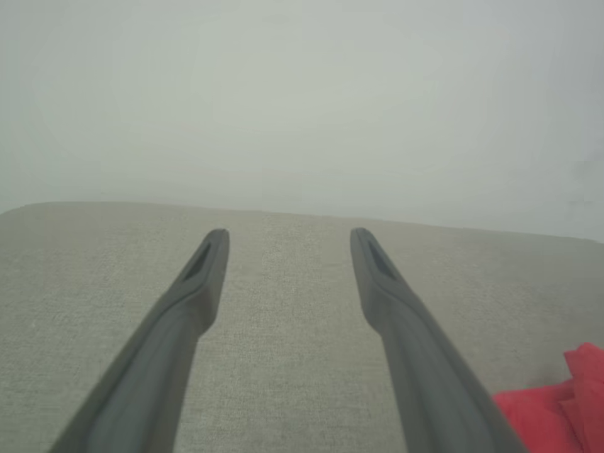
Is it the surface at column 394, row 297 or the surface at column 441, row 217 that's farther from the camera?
surface at column 441, row 217
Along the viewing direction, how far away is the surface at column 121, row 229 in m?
0.413
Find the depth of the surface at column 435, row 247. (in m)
0.461
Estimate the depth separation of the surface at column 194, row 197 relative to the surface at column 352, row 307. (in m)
0.347
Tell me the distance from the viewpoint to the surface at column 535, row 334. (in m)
0.320
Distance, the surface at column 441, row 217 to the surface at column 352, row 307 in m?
0.511
